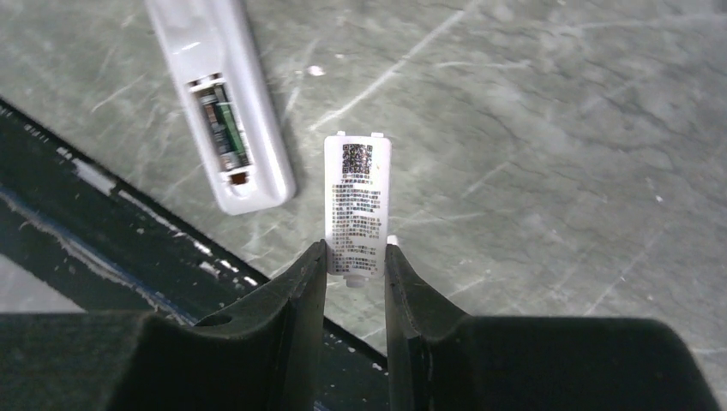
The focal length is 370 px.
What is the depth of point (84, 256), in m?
0.276
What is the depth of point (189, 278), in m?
0.266
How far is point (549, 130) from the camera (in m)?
0.187
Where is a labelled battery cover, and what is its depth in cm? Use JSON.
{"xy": [357, 200], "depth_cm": 13.7}
